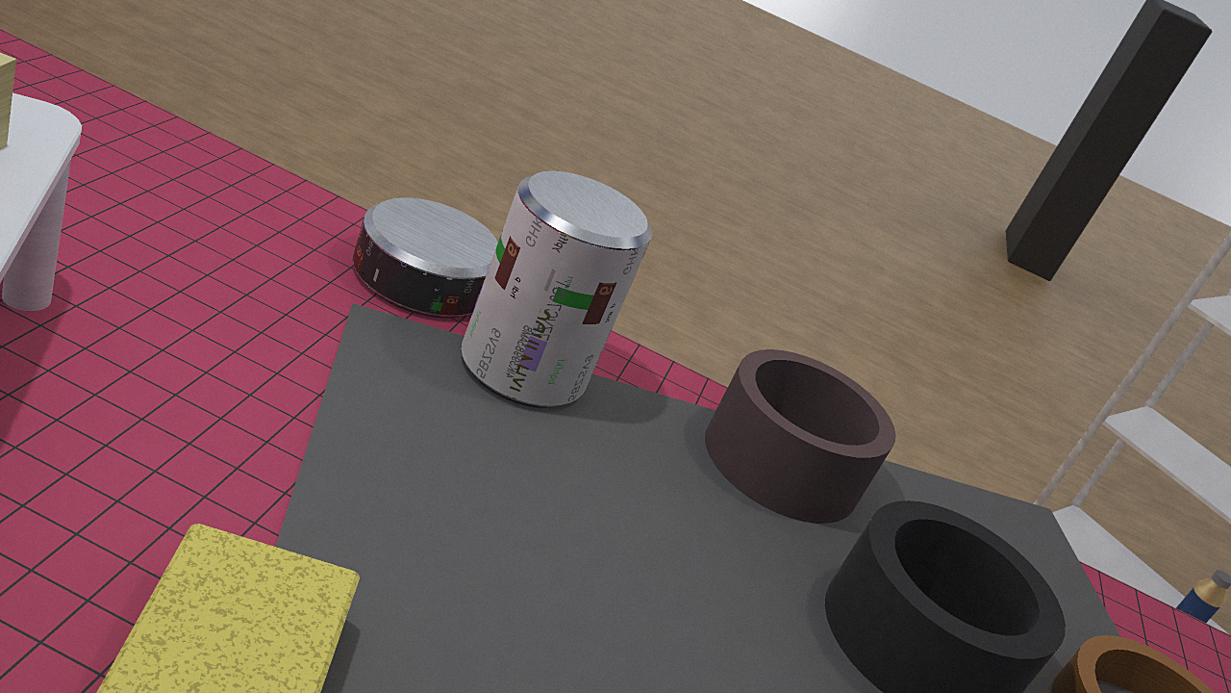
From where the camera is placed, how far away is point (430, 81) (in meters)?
2.75

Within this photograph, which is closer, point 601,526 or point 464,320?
point 601,526

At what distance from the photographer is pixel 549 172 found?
60.7 centimetres

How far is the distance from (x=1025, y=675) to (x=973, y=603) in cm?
7.2

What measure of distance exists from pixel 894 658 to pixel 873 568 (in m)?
0.04

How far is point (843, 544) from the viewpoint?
62.1 centimetres

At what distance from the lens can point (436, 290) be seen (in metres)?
0.65

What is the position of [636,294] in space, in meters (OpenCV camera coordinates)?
(0.040, -0.102, 2.216)

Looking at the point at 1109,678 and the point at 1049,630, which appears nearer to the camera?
the point at 1049,630

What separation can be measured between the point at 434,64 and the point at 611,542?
8.110 ft

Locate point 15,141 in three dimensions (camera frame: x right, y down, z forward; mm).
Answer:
(-251, -86, 478)

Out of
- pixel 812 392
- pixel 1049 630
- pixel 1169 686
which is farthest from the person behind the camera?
pixel 812 392

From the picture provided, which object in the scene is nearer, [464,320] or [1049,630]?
[1049,630]

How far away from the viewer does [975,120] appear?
14.942 ft

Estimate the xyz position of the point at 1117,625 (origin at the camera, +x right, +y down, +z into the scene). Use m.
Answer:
(0.288, 0.160, 0.658)

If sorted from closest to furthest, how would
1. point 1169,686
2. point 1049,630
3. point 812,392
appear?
point 1049,630 → point 1169,686 → point 812,392

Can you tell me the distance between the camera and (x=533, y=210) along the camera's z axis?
0.57m

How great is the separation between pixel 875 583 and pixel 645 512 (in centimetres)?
11.9

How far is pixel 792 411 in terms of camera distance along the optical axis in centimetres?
69.0

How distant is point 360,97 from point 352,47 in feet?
0.97

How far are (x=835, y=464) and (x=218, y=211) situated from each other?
0.38 meters

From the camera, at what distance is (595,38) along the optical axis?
3.55 m

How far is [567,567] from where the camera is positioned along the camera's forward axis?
1.721ft
